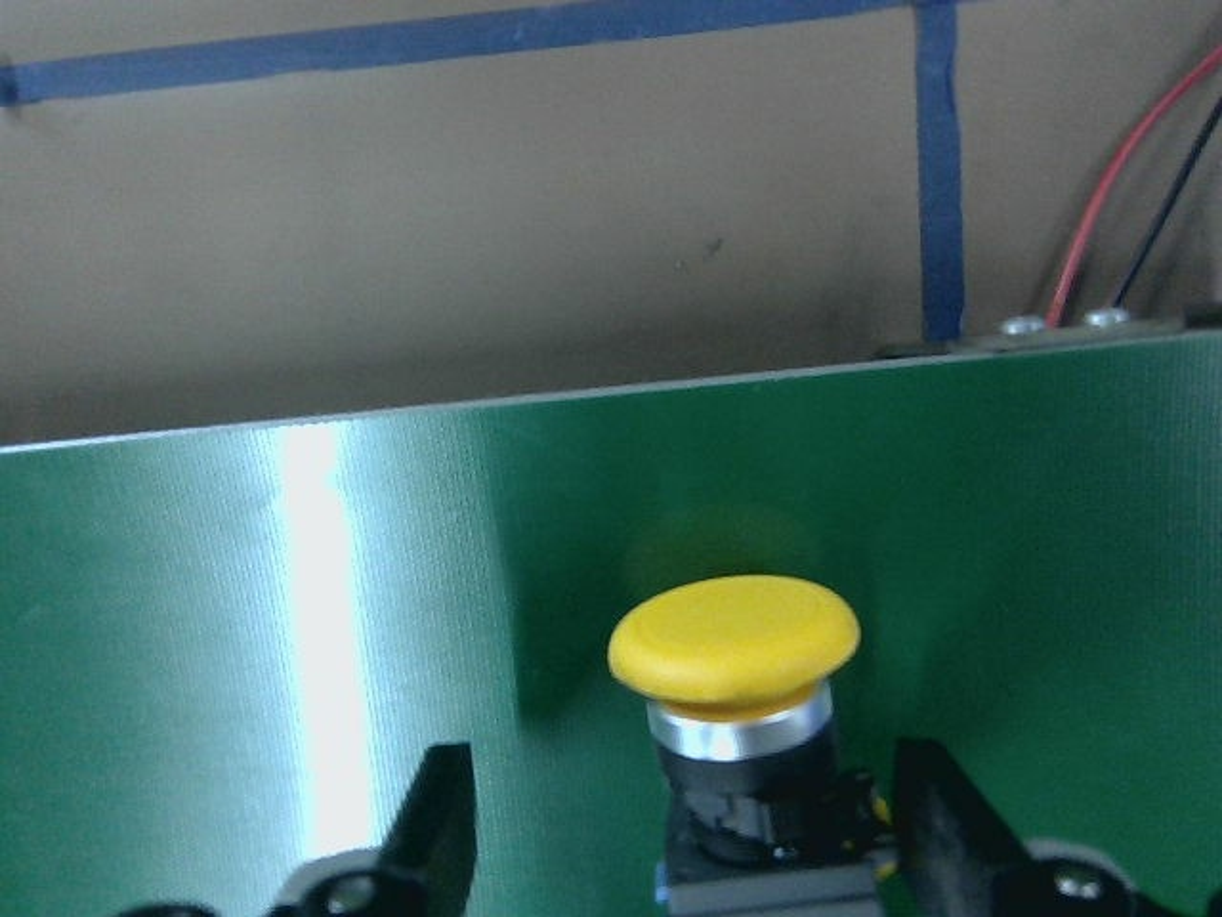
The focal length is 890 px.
1. How far from the camera would you say the yellow button is? Roughly is fine.
14 centimetres or so.
2. How long is the yellow button, measured along its longest visible side? Roughly is fine.
4 centimetres, roughly.
